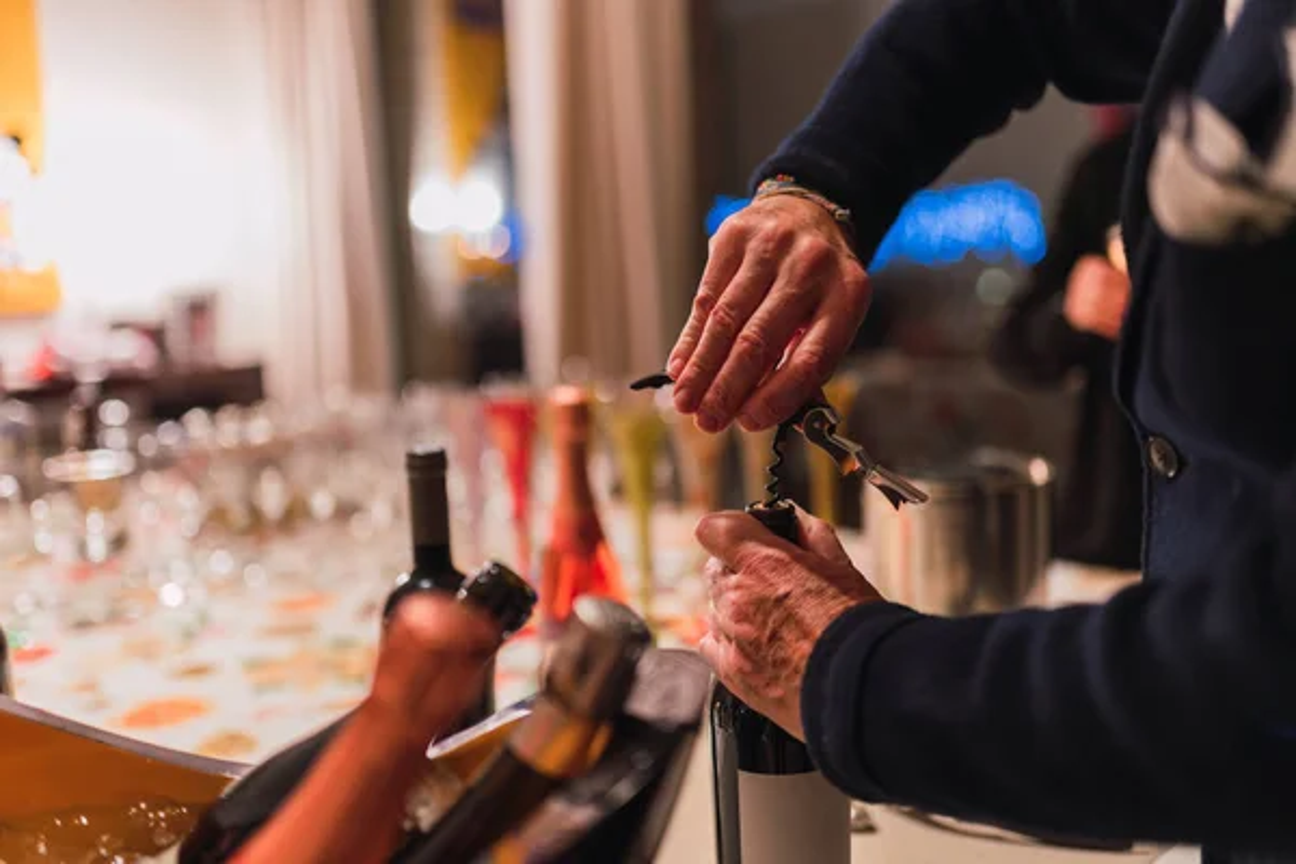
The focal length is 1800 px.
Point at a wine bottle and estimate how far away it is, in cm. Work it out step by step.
Location: (435, 551)
Opposite edges: (415, 448), (467, 726)
Apparent size = √((467 − 415)² + (726 − 448)²) = 283 px
True size ≈ 20.5 cm
Distance = focal length × true size / apparent size = 1800 × 20.5 / 283 = 130.4 cm
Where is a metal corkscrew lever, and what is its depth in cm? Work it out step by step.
Location: (824, 439)
Opposite edges: (640, 379), (925, 493)
Apparent size = √((925 − 640)² + (493 − 379)²) = 307 px
True size ≈ 18.6 cm
Distance = focal length × true size / apparent size = 1800 × 18.6 / 307 = 109.1 cm
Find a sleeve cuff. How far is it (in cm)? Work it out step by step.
Location: (845, 692)
Opposite edges: (830, 780), (860, 605)
Apparent size = √((860 − 830)² + (780 − 605)²) = 178 px
True size ≈ 9.2 cm
Distance = focal length × true size / apparent size = 1800 × 9.2 / 178 = 93.0 cm
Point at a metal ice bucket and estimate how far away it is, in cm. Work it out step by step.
Location: (966, 534)
Opposite edges: (871, 577), (1050, 493)
Apparent size = √((1050 − 871)² + (577 − 493)²) = 198 px
True size ≈ 16.9 cm
Distance = focal length × true size / apparent size = 1800 × 16.9 / 198 = 153.6 cm
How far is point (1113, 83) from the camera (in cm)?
142.7
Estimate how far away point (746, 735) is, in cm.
110.6
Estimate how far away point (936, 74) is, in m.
1.40
